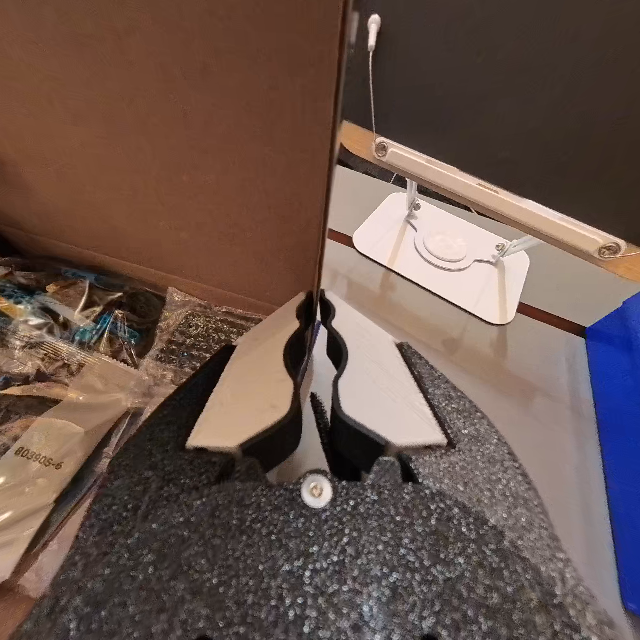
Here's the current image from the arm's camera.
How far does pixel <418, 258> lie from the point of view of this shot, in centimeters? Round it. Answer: 36 cm
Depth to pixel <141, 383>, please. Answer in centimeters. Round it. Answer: 22 cm
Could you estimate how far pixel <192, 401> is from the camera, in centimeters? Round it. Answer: 7 cm
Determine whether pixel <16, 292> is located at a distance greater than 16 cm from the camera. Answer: yes
